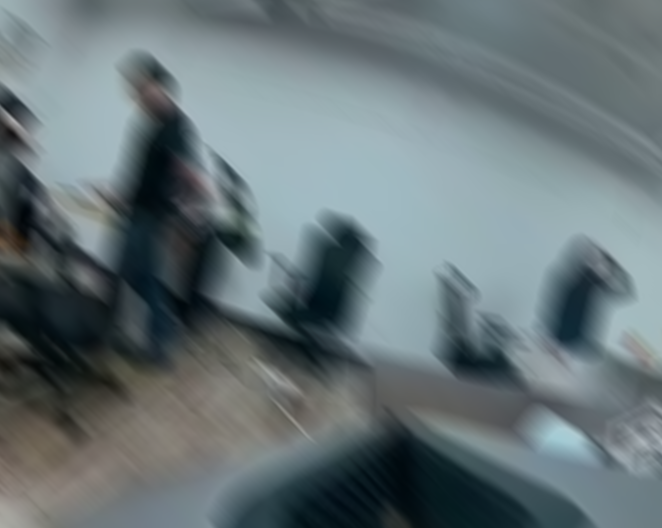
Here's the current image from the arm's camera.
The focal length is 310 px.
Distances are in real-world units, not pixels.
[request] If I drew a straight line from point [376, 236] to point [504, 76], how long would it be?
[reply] Approximately 178 centimeters
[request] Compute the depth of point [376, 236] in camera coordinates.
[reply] Approximately 275 centimeters
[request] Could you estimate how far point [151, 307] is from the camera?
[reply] Approximately 180 centimeters
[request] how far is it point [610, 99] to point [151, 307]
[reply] Approximately 442 centimeters
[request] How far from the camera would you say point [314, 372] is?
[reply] Approximately 238 centimeters
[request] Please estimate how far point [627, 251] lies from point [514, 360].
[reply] Approximately 174 centimeters
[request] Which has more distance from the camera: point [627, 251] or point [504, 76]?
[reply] Point [627, 251]
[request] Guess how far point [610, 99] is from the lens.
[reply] Approximately 222 centimeters
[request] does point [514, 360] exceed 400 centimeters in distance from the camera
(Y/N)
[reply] N
